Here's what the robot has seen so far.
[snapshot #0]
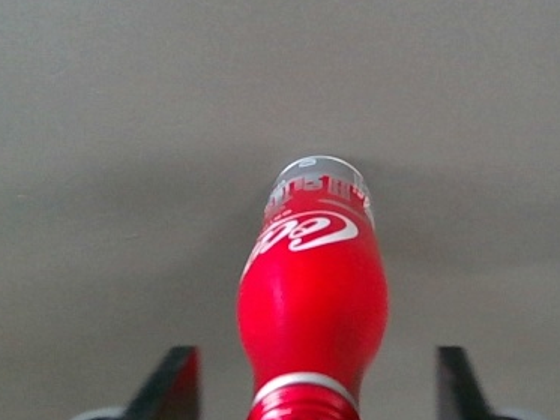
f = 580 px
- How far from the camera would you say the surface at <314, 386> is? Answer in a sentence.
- It's about 13.2 centimeters away.
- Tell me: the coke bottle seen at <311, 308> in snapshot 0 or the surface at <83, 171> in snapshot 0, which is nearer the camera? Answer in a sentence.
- The coke bottle seen at <311, 308> in snapshot 0 is in front.
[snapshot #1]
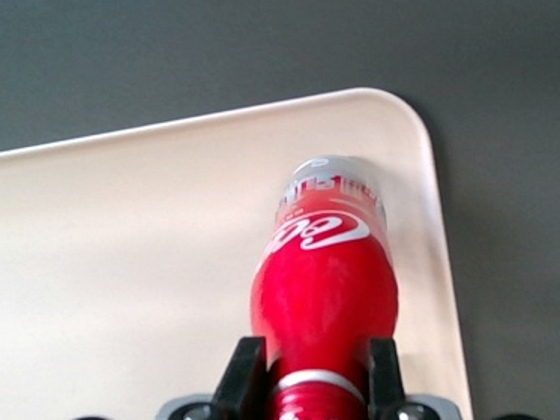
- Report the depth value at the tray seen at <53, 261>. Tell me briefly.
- Around 35.5 centimeters.
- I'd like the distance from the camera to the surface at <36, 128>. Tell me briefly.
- Depth: 35.0 centimeters.
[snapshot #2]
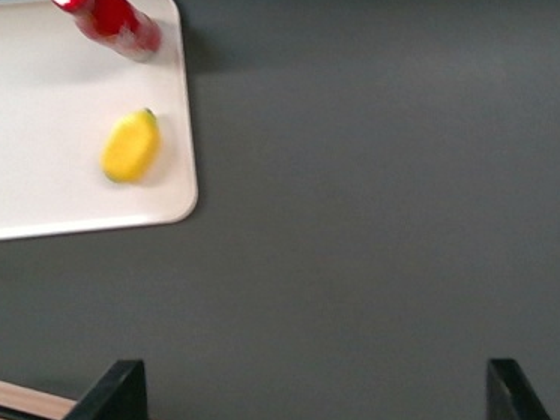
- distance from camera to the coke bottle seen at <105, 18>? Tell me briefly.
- Maybe 53.8 centimeters.
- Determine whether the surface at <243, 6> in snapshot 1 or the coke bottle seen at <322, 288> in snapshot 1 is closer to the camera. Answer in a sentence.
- It's the coke bottle seen at <322, 288> in snapshot 1.
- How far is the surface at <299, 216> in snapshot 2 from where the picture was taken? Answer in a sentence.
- That's 67.1 centimeters.
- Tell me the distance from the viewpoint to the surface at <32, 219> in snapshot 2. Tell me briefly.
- 69.0 centimeters.
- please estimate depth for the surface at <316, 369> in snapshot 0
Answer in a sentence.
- I'd estimate 13.7 centimeters.
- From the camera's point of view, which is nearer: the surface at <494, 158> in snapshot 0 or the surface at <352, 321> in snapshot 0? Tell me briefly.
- the surface at <352, 321> in snapshot 0
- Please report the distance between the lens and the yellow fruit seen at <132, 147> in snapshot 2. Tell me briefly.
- 64.9 centimeters.
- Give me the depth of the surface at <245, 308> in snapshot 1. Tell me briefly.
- Approximately 32.8 centimeters.
